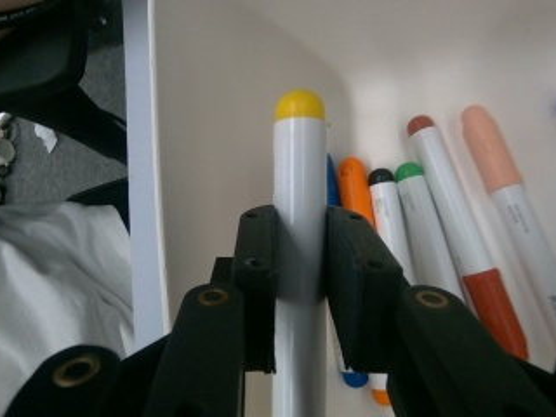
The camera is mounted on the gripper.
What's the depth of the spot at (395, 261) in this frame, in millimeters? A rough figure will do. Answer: Looks like 77 millimetres.
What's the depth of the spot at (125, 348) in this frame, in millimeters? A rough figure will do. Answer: Looks like 355 millimetres.
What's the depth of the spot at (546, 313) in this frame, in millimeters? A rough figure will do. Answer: Looks like 183 millimetres.
